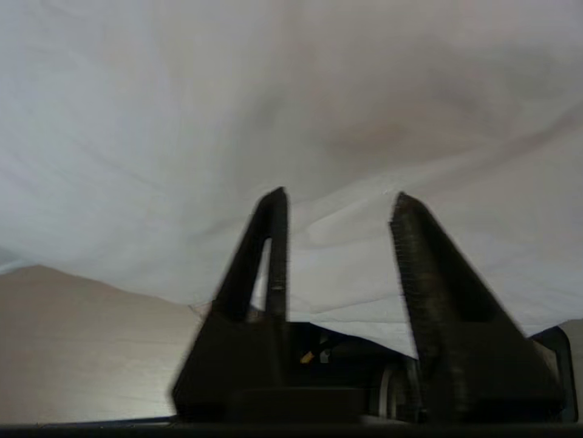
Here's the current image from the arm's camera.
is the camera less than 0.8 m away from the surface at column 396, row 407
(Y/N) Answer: Y
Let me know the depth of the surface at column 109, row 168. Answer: 0.180 m
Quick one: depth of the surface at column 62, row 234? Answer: 0.206 m
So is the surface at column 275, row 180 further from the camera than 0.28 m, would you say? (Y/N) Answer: N
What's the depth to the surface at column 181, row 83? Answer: 0.160 m
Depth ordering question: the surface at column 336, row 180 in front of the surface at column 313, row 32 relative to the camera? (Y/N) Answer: N
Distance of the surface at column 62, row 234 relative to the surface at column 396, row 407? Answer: 0.368 m
